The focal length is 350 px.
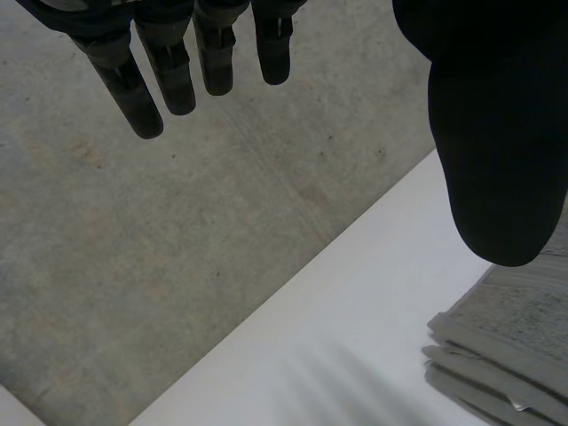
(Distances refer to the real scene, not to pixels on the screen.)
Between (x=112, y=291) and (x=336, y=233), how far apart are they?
432 millimetres

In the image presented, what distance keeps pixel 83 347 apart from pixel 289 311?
354 millimetres

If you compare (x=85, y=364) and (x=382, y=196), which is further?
(x=382, y=196)

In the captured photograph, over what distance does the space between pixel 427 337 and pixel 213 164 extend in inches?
18.39

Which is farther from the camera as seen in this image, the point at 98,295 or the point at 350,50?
the point at 350,50

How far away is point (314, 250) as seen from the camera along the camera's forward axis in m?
0.705

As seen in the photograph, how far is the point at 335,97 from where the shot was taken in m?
0.719

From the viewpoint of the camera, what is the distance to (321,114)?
0.710 metres

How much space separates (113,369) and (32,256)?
0.764 feet

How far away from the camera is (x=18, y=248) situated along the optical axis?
553 mm

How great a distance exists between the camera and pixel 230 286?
2.150ft

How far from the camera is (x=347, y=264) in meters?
0.566

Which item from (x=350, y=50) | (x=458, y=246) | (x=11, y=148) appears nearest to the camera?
(x=458, y=246)

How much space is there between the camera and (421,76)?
2.572 feet

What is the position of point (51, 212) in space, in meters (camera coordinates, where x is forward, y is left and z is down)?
(0.566, 0.383, -0.006)

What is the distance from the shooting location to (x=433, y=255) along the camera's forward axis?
424 millimetres

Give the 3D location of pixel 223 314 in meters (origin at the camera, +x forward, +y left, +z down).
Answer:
(0.652, 0.115, 0.185)

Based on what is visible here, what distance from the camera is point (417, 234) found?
49.3 cm

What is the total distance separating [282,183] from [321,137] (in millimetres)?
127

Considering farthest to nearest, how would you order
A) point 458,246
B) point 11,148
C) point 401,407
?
point 11,148 > point 458,246 > point 401,407

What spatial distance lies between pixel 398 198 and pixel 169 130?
1.457ft

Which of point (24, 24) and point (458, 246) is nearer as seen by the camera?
point (458, 246)

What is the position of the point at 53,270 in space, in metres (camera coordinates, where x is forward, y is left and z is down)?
(0.568, 0.380, 0.089)
